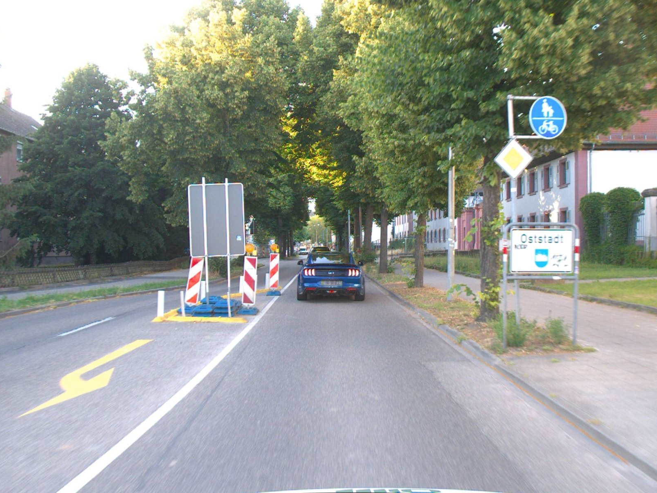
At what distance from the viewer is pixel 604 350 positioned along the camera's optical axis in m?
8.90

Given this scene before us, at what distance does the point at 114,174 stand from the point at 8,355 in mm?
34000

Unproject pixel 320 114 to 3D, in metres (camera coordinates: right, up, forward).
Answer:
(-0.43, 7.36, 38.92)

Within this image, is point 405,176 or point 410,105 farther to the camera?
point 405,176

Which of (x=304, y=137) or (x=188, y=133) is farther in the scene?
(x=304, y=137)

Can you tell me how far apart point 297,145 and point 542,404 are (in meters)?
44.1

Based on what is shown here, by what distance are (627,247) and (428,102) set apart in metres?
25.5

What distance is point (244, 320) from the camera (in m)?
13.6

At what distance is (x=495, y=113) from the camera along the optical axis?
1099 cm

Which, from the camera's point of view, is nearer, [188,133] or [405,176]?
[405,176]

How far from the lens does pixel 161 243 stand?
44.9 m

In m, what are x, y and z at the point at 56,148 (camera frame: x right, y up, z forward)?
(-16.71, 5.73, 41.33)

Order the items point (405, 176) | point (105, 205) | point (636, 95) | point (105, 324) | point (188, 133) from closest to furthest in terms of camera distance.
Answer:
1. point (636, 95)
2. point (105, 324)
3. point (405, 176)
4. point (188, 133)
5. point (105, 205)

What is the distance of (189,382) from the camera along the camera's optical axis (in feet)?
24.9

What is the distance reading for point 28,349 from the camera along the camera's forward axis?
10.1 meters

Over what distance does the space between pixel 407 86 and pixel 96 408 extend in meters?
7.45

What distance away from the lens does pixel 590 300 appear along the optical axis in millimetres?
15525

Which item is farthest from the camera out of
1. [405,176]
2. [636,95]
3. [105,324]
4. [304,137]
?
[304,137]

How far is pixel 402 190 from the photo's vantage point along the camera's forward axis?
21.5m

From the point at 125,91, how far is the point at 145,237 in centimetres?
1514

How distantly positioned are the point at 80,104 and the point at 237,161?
15719 mm

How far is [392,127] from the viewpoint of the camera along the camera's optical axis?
19556 millimetres

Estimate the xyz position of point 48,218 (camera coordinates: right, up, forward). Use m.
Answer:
(-16.41, 1.57, 39.54)
